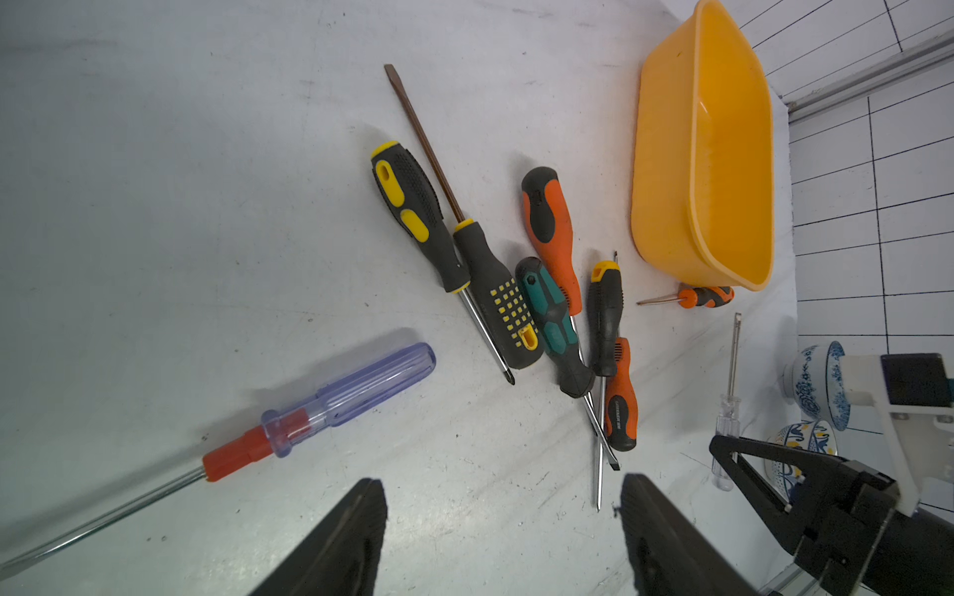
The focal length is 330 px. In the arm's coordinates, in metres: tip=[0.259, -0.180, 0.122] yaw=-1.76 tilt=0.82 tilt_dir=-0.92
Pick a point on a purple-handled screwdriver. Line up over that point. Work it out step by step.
Purple-handled screwdriver: at (361, 378)
Where the gripper would land: (376, 415)
Error right in the picture: about -0.012 m
Error up in the picture: about 0.020 m
Picture right, in the arm's axes = (cos(yaw), sin(yaw)) = (cos(-1.76), sin(-1.76)) = (-0.188, -0.982)
Picture up, in the arm's axes = (-sin(yaw), cos(yaw)) = (0.982, -0.188)
Move = error right * picture right + error up * picture up = -0.012 * (-0.188, -0.982) + 0.020 * (0.982, -0.188) = (0.022, 0.008) m
New position = tip + move = (0.259, -0.180) + (0.022, 0.008) = (0.281, -0.172) m
Length of the move = sqrt(0.022^2 + 0.008^2) = 0.023 m
Lined up already (within 0.02 m)? 0.023 >= 0.02, so no
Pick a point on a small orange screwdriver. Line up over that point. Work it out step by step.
Small orange screwdriver: at (706, 296)
Where the gripper would land: (376, 415)
Error right in the picture: about 0.326 m
Error up in the picture: about 0.077 m
Picture right, in the arm's axes = (cos(yaw), sin(yaw)) = (cos(-1.76), sin(-1.76)) = (-0.188, -0.982)
Picture up, in the arm's axes = (-sin(yaw), cos(yaw)) = (0.982, -0.188)
Move = error right * picture right + error up * picture up = 0.326 * (-0.188, -0.982) + 0.077 * (0.982, -0.188) = (0.014, -0.335) m
New position = tip + move = (0.259, -0.180) + (0.014, -0.335) = (0.273, -0.515) m
Length of the move = sqrt(0.014^2 + (-0.335)^2) = 0.335 m
Lined up already (within 0.02 m)? 0.335 >= 0.02, so no
